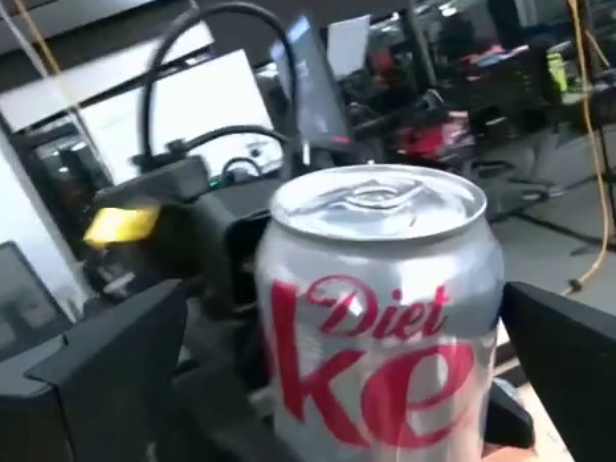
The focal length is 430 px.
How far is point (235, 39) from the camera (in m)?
3.11
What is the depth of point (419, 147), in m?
2.59
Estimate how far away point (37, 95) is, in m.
2.96
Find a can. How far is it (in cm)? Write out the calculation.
Pixel: (380, 258)
Edges: (260, 313), (497, 313)
Size in pixels = 497 - 260 = 237 px
Physical size ≈ 5.7 cm
Distance = focal length × physical size / size in pixels = 430 × 5.7 / 237 = 10.3 cm
